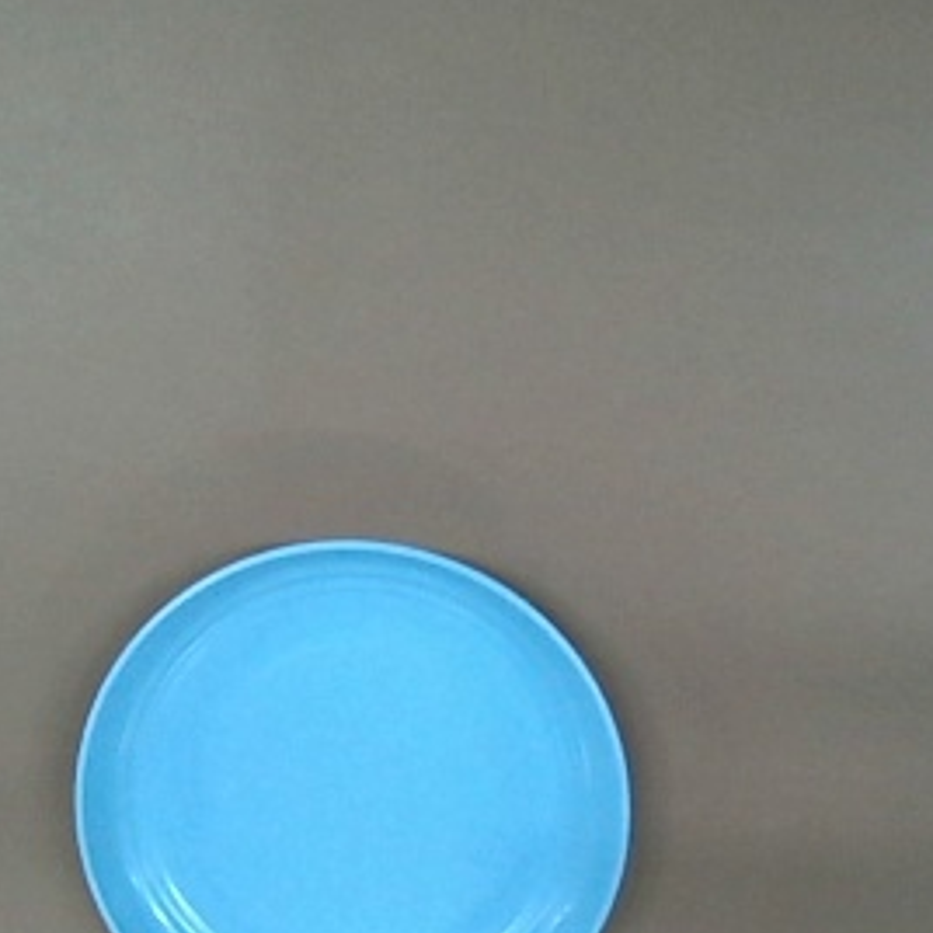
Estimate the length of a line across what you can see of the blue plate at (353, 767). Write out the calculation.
Real size: about 19.9 cm
Edge pixels: (78, 804), (628, 804)
Apparent size = 628 - 78 = 550 px
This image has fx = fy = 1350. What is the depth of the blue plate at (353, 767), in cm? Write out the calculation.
Distance from the camera = focal length * real size / apparent size = 1350 * 19.9 / 550 = 48.8 cm
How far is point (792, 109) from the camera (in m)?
0.448
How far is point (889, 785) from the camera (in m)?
0.493
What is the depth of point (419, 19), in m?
0.447
